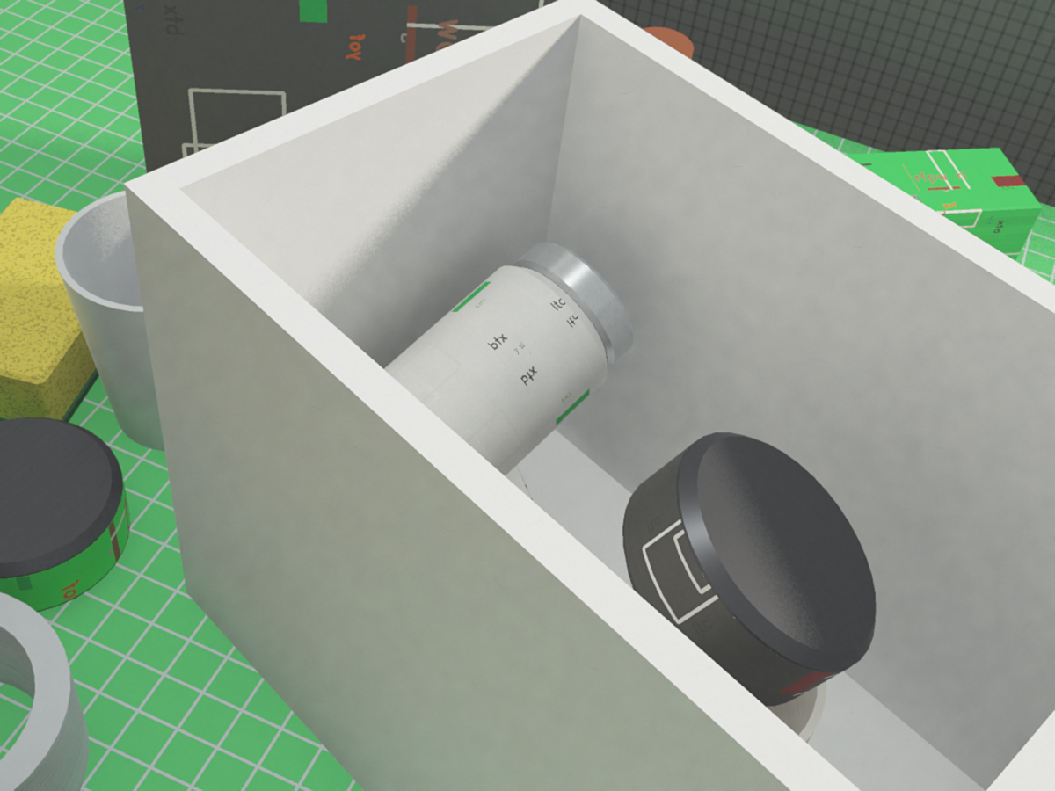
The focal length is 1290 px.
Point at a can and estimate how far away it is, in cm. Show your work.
Pixel: (752, 565)
Endpoints: (655, 472), (862, 656)
Apparent span = √((862 − 655)² + (656 − 472)²) = 277 px
True span ≈ 8.5 cm
Distance from the camera = focal length × true span ÷ apparent span = 1290 × 8.5 ÷ 277 = 39.6 cm
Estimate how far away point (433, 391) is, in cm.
46.9
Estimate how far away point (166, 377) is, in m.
0.443
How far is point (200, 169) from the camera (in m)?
0.399
